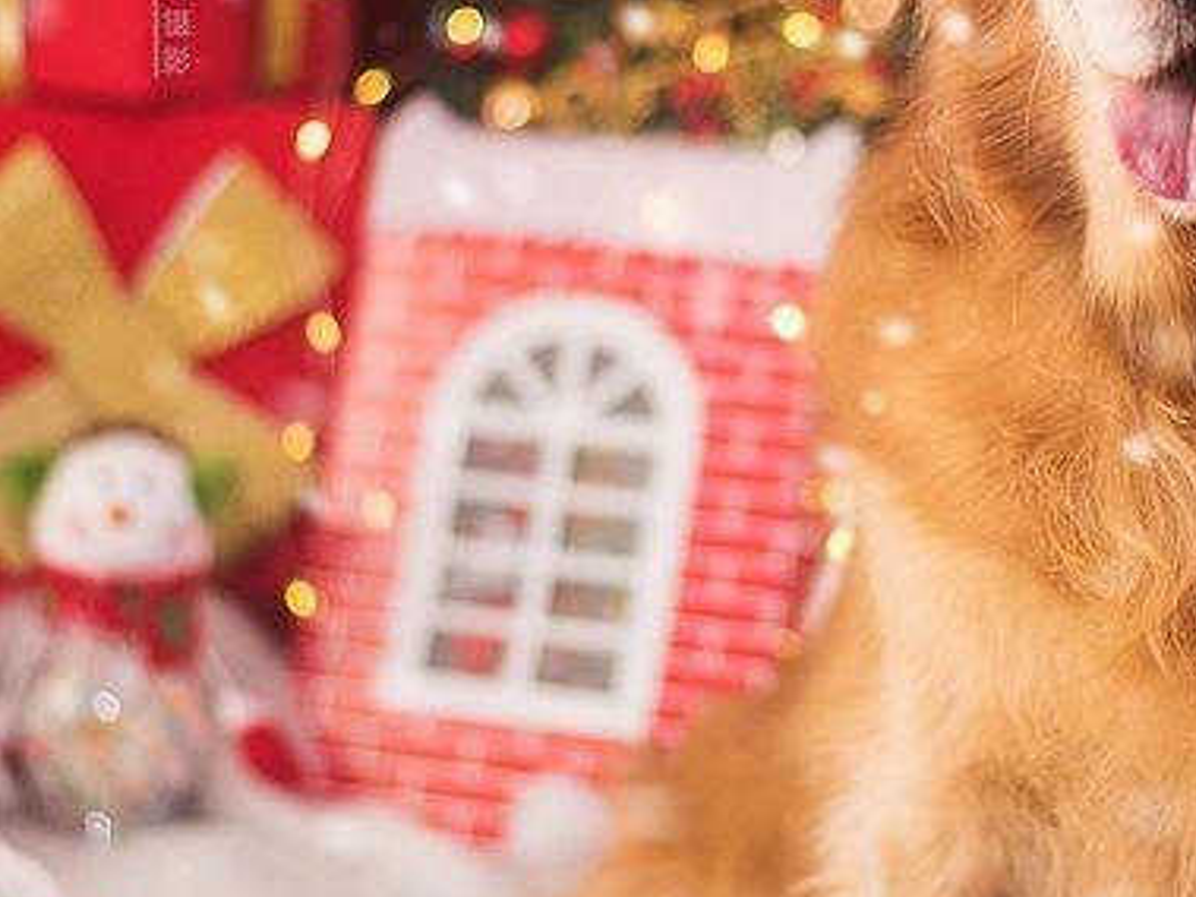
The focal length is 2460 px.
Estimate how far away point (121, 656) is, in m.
1.752
